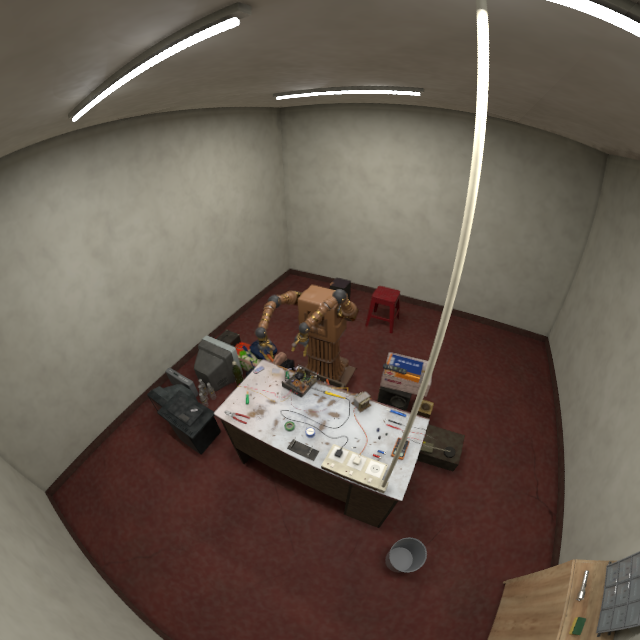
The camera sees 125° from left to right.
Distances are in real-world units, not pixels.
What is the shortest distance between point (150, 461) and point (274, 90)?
10.709 feet

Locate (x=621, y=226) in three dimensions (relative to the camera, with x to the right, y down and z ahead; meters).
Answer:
(2.754, -0.854, 1.559)

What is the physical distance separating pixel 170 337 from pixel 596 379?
4.155 m

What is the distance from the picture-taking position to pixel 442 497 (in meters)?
1.856

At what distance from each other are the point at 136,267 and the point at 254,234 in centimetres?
173.0

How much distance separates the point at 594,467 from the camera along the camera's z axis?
1311mm

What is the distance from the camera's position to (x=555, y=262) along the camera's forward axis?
2.664 metres

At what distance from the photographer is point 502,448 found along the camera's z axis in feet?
6.971

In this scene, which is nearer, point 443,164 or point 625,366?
point 625,366

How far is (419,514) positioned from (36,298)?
10.673 ft

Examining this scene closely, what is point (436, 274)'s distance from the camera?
3.576 m

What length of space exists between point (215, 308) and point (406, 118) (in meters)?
3.152

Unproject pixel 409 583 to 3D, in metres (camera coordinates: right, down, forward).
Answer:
(0.602, 1.772, 1.344)

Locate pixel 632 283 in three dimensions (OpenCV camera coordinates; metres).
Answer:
(2.512, -0.293, 1.379)

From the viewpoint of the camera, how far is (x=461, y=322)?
362.4cm

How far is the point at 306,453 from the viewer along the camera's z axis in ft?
4.887

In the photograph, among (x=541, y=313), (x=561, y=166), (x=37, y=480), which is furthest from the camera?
(x=541, y=313)

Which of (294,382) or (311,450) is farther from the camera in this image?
(294,382)

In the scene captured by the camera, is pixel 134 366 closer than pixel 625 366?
No

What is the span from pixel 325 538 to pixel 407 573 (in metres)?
0.643

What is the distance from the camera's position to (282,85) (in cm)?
158.9

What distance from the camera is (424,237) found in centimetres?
338.6

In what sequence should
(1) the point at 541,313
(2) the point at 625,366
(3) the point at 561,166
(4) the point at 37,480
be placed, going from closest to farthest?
(2) the point at 625,366 < (4) the point at 37,480 < (3) the point at 561,166 < (1) the point at 541,313
